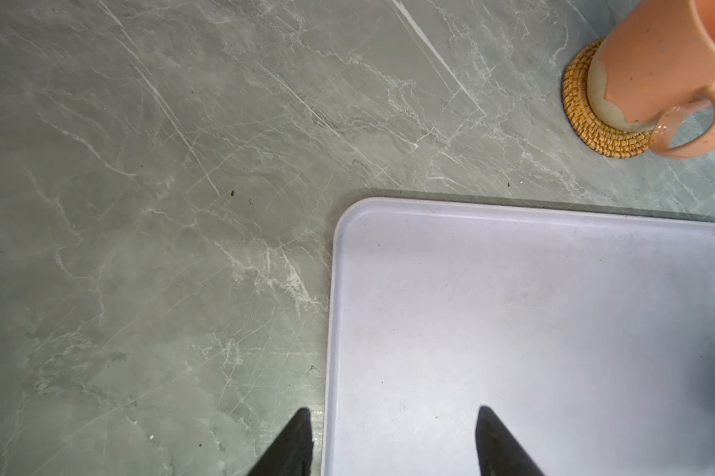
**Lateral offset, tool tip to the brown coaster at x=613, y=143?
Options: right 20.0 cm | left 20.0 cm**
right 20.0 cm

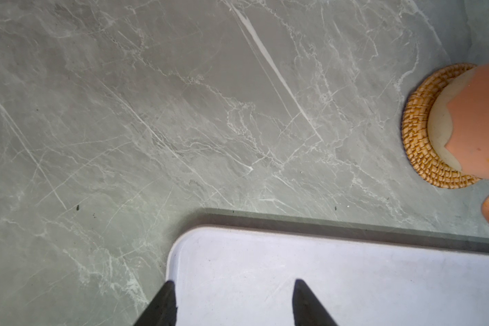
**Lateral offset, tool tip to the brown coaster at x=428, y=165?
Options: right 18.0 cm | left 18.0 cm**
right 18.0 cm

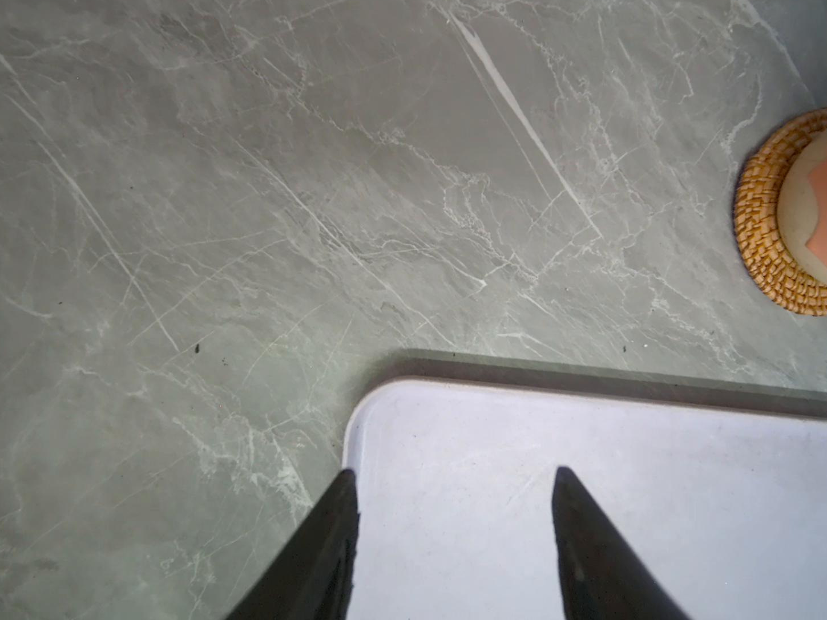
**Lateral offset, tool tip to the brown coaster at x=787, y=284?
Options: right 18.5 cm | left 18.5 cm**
right 18.5 cm

